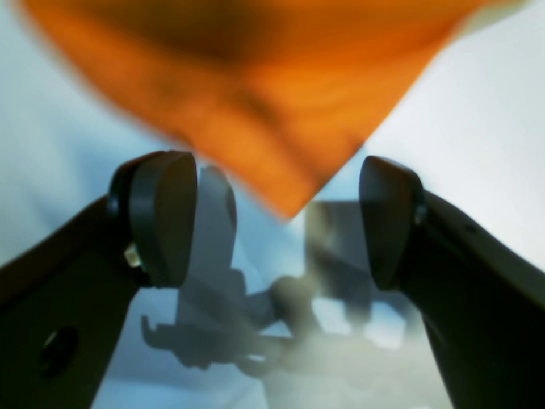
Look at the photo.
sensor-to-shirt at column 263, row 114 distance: 12.3 cm
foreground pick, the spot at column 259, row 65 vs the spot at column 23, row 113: the spot at column 259, row 65
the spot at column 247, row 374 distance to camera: 14.2 cm
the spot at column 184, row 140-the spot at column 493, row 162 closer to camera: the spot at column 493, row 162
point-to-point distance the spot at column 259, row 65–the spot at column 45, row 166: 11.7 cm
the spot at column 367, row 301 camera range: 12.3 cm
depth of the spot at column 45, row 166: 15.4 cm
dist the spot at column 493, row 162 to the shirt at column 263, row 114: 8.3 cm
